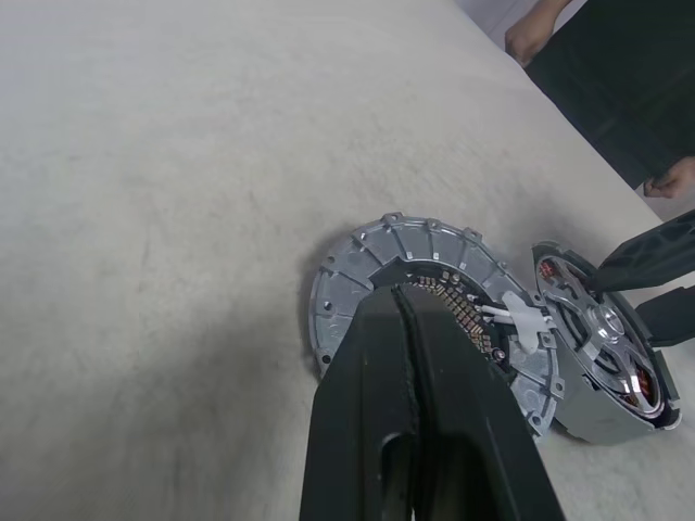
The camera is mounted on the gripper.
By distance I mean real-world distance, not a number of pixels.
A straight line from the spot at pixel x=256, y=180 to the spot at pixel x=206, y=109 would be 0.040 metres long.
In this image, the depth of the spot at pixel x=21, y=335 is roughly 0.095 metres.
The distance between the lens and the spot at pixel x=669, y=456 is 0.205 metres.
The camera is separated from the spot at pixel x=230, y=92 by 0.190 metres.
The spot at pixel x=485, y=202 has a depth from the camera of 0.265 metres.
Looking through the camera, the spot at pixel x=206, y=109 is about 0.175 metres away.
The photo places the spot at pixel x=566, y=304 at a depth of 0.184 metres.
